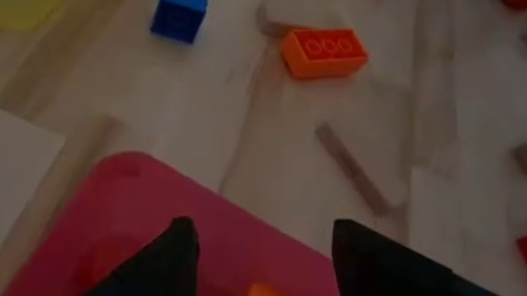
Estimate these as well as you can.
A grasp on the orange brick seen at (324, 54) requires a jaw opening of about 38 mm.
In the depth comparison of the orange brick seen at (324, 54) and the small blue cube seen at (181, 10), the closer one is the small blue cube.
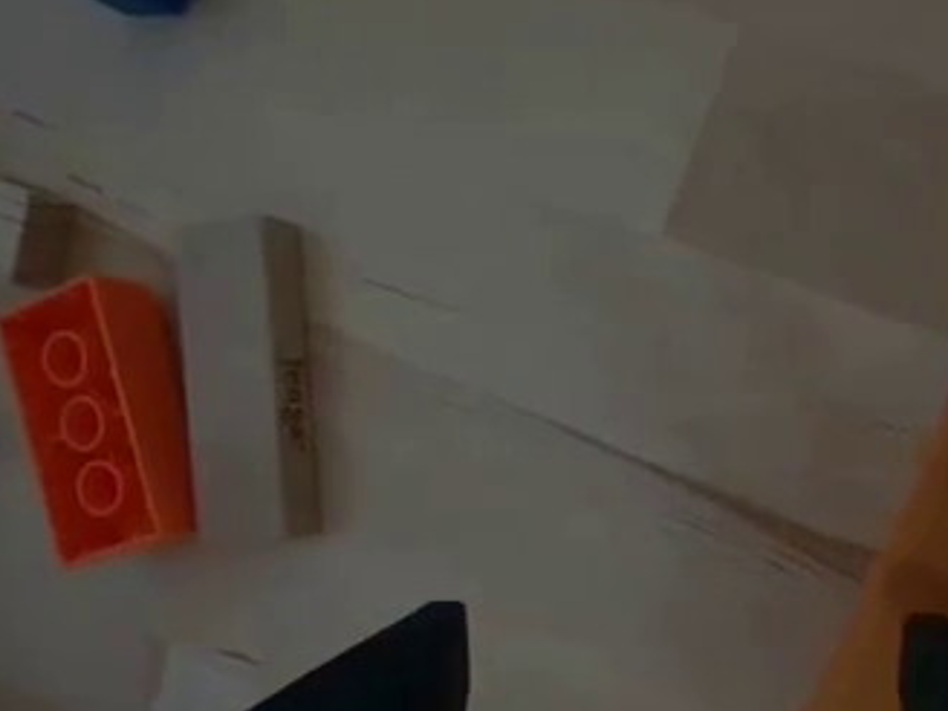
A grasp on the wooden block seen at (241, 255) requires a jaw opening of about 28 mm.
